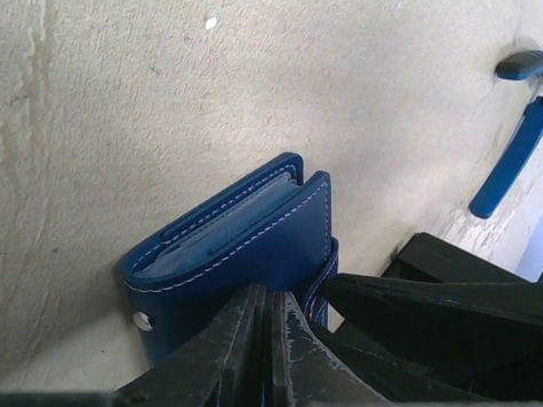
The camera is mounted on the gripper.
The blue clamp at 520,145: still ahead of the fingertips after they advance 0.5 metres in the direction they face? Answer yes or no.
No.

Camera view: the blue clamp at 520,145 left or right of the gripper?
Confirmed: right.

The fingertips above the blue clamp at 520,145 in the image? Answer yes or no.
No.

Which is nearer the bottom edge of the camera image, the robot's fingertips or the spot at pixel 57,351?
The spot at pixel 57,351 is nearer the bottom of the camera image than the robot's fingertips.

